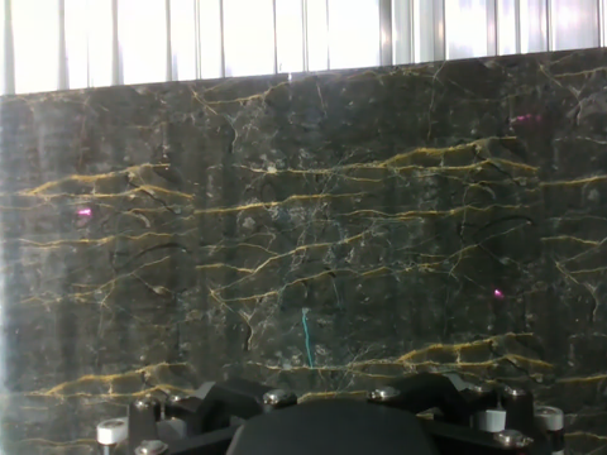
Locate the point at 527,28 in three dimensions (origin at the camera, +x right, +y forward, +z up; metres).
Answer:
(0.169, 0.421, 0.150)

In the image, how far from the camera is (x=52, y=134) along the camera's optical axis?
17.22 inches

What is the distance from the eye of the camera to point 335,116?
0.425 meters

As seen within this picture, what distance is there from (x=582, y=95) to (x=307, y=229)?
228 millimetres

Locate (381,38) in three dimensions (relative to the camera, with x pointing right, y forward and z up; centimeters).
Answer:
(5.9, 42.7, 14.2)

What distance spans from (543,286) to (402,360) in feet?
0.390

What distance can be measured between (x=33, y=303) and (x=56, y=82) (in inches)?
6.50

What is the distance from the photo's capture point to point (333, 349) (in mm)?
427

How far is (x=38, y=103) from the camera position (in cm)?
43.8

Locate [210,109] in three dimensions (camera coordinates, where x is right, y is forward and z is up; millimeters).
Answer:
(-69, 430, 88)

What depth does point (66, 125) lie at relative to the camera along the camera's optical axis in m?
0.437

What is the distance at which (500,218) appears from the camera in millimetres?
419

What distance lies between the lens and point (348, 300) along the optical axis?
426 mm

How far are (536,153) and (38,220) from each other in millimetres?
373

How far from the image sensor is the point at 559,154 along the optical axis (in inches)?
16.38

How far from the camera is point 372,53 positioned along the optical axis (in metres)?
0.427

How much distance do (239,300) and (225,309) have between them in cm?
1.2
